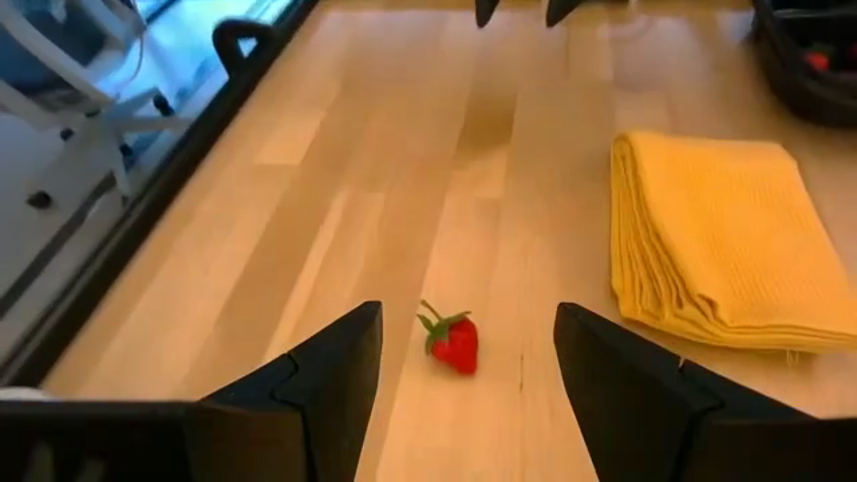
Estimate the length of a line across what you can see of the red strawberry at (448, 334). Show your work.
Actual span ≈ 3.0 cm
Edges: (441, 361), (454, 314)
Apparent span = √((454 - 441)² + (361 - 314)²) = 49 px
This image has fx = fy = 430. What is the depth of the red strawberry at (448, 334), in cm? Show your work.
Distance = focal length × actual span / apparent span = 430 × 3.0 / 49 = 26.3 cm
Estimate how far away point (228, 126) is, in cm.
45.1
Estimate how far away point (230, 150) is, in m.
0.426
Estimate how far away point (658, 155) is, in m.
0.319
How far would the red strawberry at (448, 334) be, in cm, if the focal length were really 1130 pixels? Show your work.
Distance = focal length × actual span / apparent span = 1130 × 3.0 / 49 = 69.2 cm
